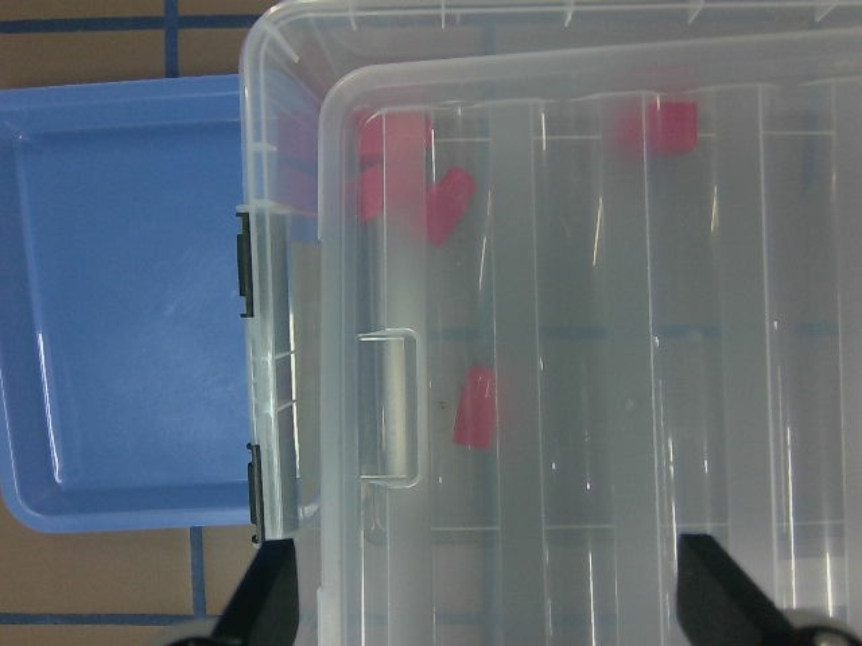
Operator: how far are the fingertips from the blue tray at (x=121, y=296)? Use metres.
Robot: 0.419 meters.
Operator: how far are the fingertips from the grey latch? Use metres.
Robot: 0.209 meters.
